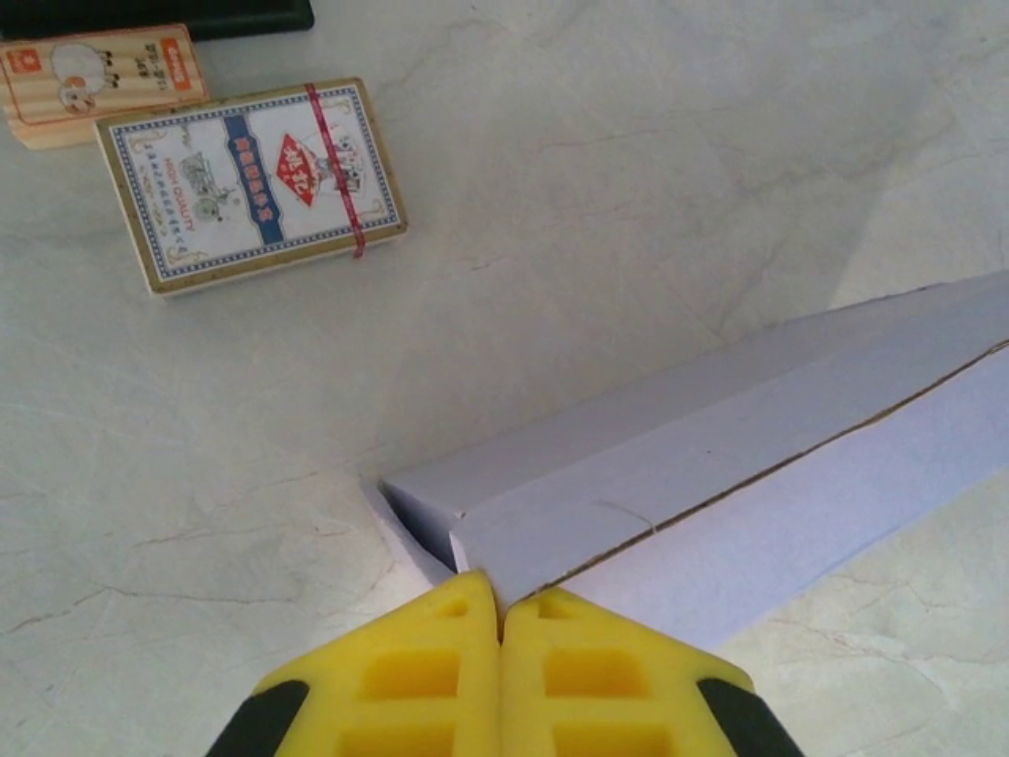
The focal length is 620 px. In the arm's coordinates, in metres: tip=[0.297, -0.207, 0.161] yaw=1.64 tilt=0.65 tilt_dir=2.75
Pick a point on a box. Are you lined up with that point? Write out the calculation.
Box: at (268, 180)
Where the gripper would land if it went straight down: (377, 522)
Offset right in the picture: about -0.039 m
Offset up in the picture: about 0.116 m
Picture right, in the arm's axes = (cos(yaw), sin(yaw)) = (cos(1.64), sin(1.64)) = (-0.069, 0.998)
Picture up, in the arm's axes = (-sin(yaw), cos(yaw)) = (-0.998, -0.069)
Move = offset right * picture right + offset up * picture up = -0.039 * (-0.069, 0.998) + 0.116 * (-0.998, -0.069) = (-0.113, -0.047) m
New position = tip + move = (0.297, -0.207) + (-0.113, -0.047) = (0.184, -0.254) m
Distance to move = sqrt((-0.113)^2 + (-0.047)^2) = 0.122 m
Lined up (within 0.02 m)? 0.122 >= 0.02, so no
